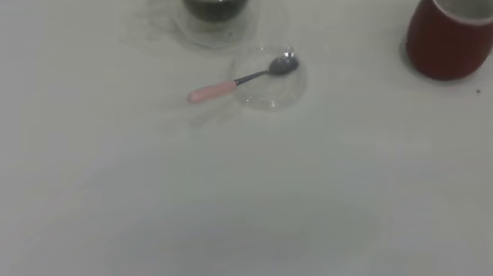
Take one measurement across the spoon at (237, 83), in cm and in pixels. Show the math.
Physical size: about 13.2 cm
Endpoints: (192, 102), (297, 59)
Size in pixels = sqrt((297 - 192)^2 + (102 - 59)^2) = 113 px
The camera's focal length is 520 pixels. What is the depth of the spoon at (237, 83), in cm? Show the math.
Depth = focal length * physical size / size in pixels = 520 * 13.2 / 113 = 60.7 cm
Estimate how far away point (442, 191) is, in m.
0.539
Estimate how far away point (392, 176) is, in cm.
54.5
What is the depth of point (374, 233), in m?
0.516
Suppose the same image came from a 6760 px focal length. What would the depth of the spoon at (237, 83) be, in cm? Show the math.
Depth = focal length * physical size / size in pixels = 6760 * 13.2 / 113 = 789.7 cm
